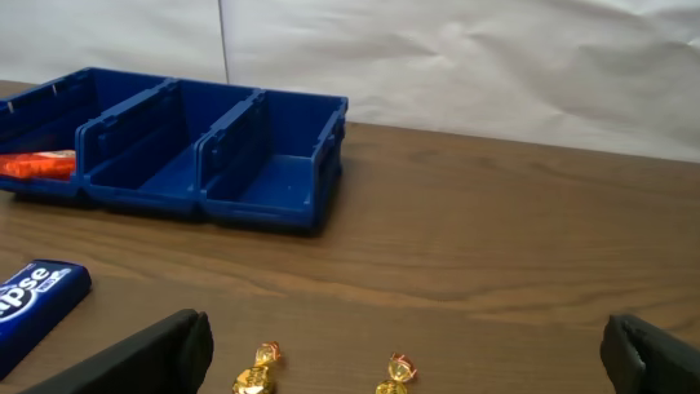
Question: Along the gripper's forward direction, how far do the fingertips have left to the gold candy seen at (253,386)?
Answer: Around 85 millimetres.

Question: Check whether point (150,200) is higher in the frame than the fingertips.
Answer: Yes.

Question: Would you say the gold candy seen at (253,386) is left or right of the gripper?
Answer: Left.

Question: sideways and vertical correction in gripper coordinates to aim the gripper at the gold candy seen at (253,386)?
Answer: Left: 94 millimetres and down: 146 millimetres.

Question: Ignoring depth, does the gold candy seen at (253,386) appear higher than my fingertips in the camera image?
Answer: No.

